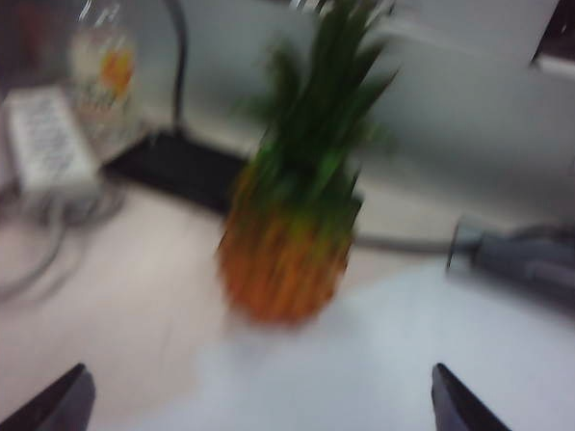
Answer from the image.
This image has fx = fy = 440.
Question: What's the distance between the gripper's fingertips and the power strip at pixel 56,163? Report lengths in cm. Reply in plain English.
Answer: From the end effector fingertips to the power strip at pixel 56,163 it is 35.7 centimeters.

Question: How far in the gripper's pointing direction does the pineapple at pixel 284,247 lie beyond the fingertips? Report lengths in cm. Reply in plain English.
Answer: The pineapple at pixel 284,247 lies ahead of the gripper tips, along the gripper axis, by 15.5 centimeters.

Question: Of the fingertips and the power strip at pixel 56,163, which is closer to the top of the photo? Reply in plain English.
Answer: The power strip at pixel 56,163 is nearer the top of the photo than the fingertips.

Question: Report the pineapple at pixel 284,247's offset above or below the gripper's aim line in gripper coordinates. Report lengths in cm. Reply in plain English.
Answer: In the gripper's frame, the vertical correction needed to align with the pineapple at pixel 284,247 is 8.8 centimeters down.

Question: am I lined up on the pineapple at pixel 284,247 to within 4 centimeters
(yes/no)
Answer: no

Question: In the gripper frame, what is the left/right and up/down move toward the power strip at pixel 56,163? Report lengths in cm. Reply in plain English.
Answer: To line the gripper up with the power strip at pixel 56,163 in its own frame, it should move 21.0 centimeters to the left and 9.2 centimeters down.

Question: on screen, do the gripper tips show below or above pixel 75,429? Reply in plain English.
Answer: In the image, the gripper tips are above pixel 75,429.

